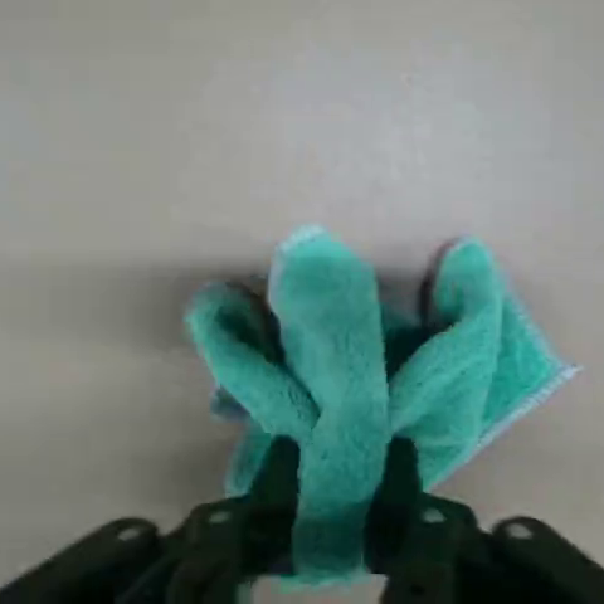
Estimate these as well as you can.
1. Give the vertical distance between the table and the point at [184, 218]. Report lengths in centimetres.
Approx. 0.0 centimetres.
